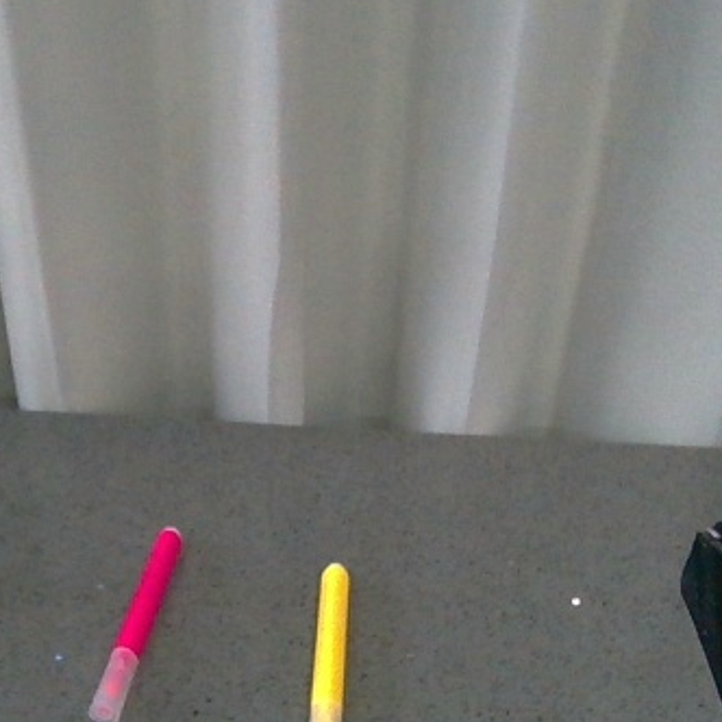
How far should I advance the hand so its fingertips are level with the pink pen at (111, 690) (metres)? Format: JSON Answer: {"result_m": 0.211}
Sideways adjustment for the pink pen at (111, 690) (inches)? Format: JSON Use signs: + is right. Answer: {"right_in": -3.0}
